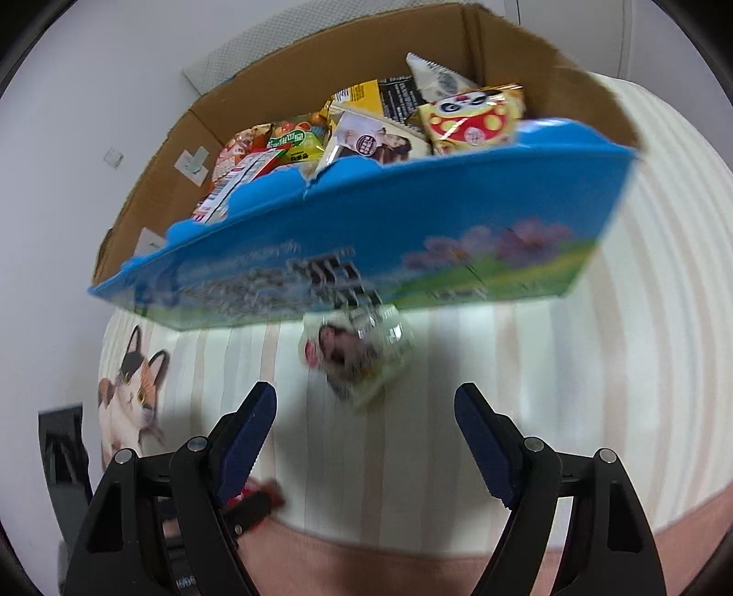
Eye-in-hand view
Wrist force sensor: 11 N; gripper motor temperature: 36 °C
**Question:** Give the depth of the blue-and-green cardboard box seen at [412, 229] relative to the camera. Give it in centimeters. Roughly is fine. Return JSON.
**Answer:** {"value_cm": 8}

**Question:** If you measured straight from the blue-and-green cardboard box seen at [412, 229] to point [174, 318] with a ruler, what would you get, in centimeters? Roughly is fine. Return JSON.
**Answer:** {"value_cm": 18}

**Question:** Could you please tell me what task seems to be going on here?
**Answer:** The gripper seems to be picking up or placing small snack packets around an open box.

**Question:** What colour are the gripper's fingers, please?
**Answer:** The gripper's fingers are black.

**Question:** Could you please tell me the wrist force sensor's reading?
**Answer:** It reads 11 N.

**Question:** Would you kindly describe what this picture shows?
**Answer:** A black two-fingered gripper is over a striped surface with a small shiny packet on it, next to an open cardboard box of colourful packets and a cat picture at the left.

